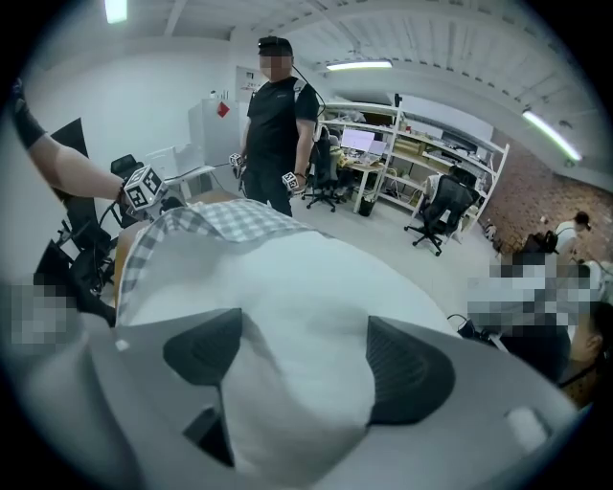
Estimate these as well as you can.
[request] Could you estimate how far pixel (x=261, y=172) is from the camera? Tell me briefly.
[reply] Its depth is about 0.98 meters.
[request] Can you tell how far pixel (x=390, y=241) is from the camera? Tell me briefly.
[reply] I'd say 1.89 meters.
[request] Checking: how far is pixel (x=261, y=172) from pixel (x=285, y=193)? Tell me briefly.
[reply] Somewhere around 0.24 meters.
[request] closer one? pixel (x=285, y=193) / pixel (x=357, y=184)
Tell me briefly.
[reply] Pixel (x=285, y=193), I think.
[request] Tell me if pixel (x=404, y=253) is nearer to the camera than 3 meters.
[reply] yes
[request] What depth does the camera see pixel (x=385, y=215) at? Tell me briefly.
[reply] It's roughly 2.36 meters from the lens.
[request] Depth of pixel (x=346, y=197) from the viewer? Tell me briefly.
[reply] About 2.67 meters.
